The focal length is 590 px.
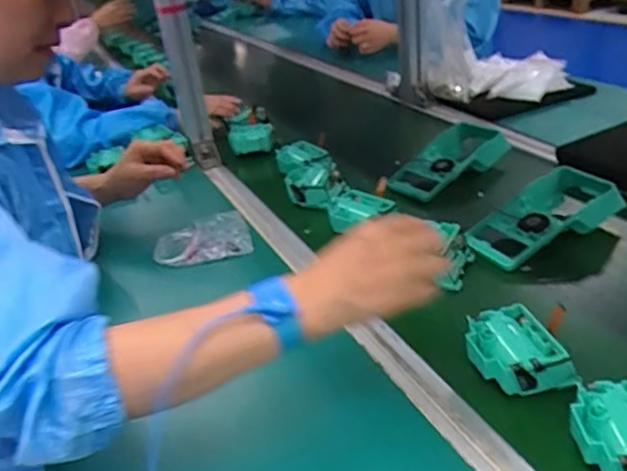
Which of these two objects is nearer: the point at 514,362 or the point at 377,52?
the point at 514,362

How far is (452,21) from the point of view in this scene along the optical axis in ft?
3.950

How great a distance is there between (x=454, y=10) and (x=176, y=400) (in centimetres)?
103.7

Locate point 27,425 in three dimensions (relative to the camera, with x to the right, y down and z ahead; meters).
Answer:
(-0.187, 0.124, 0.378)

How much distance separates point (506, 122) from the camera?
1.173m

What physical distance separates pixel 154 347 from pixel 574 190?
0.595m

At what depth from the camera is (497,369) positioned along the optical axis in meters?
0.500

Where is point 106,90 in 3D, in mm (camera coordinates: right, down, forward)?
(-523, -364, 1470)

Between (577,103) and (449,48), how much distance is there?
0.884ft

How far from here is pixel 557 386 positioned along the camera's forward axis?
50.7cm

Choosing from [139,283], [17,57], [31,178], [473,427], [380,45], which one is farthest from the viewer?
[380,45]

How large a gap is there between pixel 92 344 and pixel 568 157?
0.736 m

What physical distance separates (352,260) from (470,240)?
0.960 ft

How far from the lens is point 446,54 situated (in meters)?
1.197

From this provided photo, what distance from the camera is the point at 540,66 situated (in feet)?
3.861

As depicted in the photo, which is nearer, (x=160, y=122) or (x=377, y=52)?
(x=160, y=122)

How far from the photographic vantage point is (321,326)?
461mm

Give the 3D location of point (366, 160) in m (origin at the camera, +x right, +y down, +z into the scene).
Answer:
(0.113, -0.160, 1.262)

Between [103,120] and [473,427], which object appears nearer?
[473,427]

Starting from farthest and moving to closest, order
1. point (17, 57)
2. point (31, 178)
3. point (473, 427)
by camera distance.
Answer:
point (31, 178), point (17, 57), point (473, 427)

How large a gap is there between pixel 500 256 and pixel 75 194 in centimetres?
50.4

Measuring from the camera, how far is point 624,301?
2.163ft

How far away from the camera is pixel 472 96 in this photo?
3.999 feet
